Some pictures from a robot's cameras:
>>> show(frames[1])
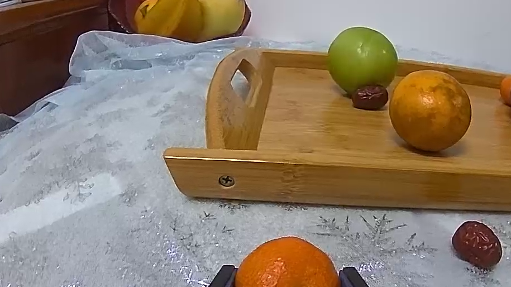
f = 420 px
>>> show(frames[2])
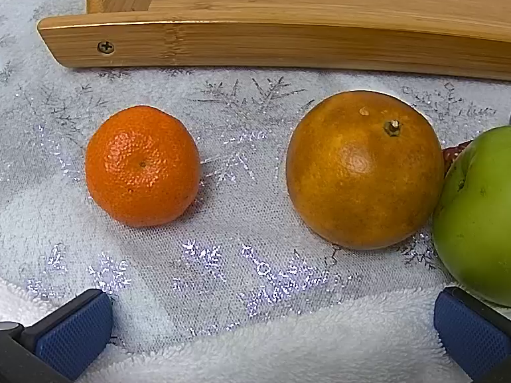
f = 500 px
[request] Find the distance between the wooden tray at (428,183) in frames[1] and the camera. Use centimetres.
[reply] Approx. 21.0 cm.
